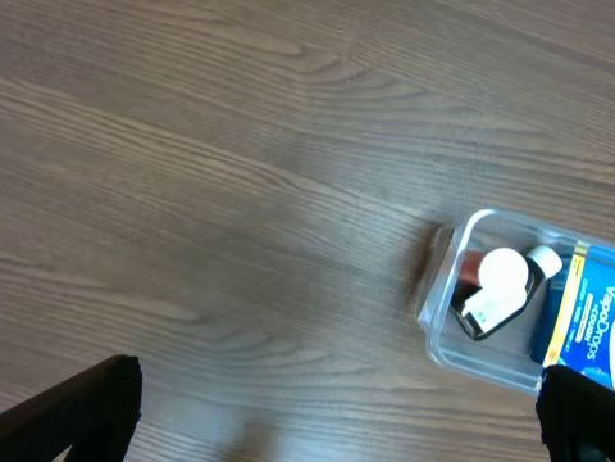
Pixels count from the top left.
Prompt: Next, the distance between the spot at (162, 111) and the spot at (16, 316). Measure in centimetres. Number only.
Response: 24

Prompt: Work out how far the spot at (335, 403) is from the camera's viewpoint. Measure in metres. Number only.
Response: 0.42

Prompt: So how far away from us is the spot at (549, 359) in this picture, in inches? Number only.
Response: 15

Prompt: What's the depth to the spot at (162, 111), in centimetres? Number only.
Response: 42

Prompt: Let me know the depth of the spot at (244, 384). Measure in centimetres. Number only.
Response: 42

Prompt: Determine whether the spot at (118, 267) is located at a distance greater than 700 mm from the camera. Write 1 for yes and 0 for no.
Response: 0

